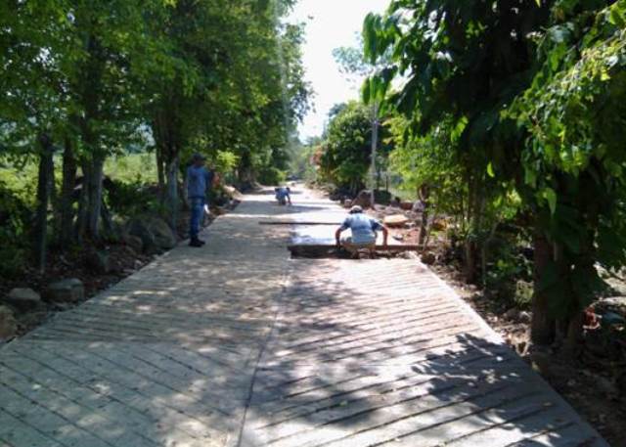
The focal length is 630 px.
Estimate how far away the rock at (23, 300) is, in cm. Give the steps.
Endpoints: (5, 298), (41, 298)
Physical span ≈ 37.1 cm
Apparent span = 41 − 5 = 36 px
Depth = focal length × physical span / apparent span = 630 × 37.1 / 36 = 649.2 cm
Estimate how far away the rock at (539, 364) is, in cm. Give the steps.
Endpoints: (541, 351), (541, 374)
Physical span ≈ 18.6 cm
Apparent span = 374 − 351 = 23 px
Depth = focal length × physical span / apparent span = 630 × 18.6 / 23 = 509.5 cm
